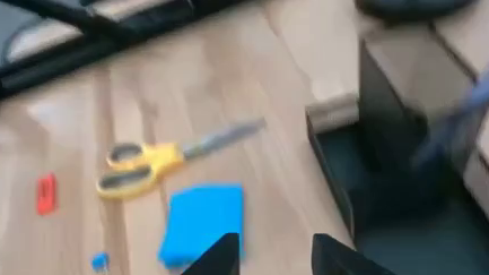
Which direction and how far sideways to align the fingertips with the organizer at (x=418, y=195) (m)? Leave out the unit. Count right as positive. +0.135
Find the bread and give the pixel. Not in frame
